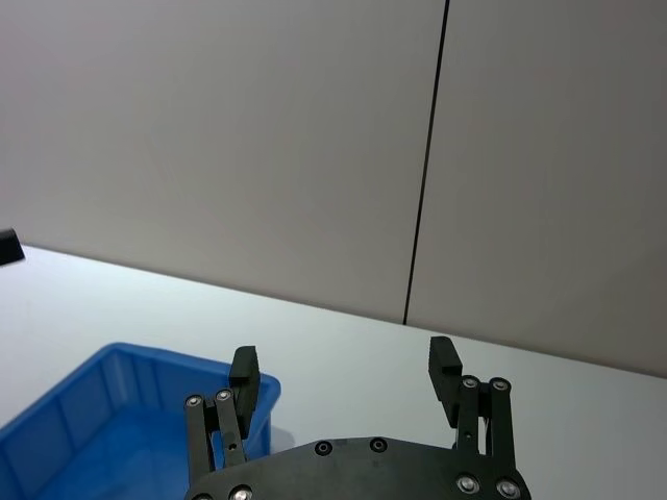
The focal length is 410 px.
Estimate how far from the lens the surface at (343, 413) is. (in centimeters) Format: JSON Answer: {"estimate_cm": 41.8}
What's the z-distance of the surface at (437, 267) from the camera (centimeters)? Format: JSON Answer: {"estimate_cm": 52.6}
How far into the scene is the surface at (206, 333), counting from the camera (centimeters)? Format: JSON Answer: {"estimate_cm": 52.9}
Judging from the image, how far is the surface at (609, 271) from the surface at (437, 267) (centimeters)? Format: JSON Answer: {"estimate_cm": 19.0}
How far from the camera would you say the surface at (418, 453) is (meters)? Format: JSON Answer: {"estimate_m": 0.101}
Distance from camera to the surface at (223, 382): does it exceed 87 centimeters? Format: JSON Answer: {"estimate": false}
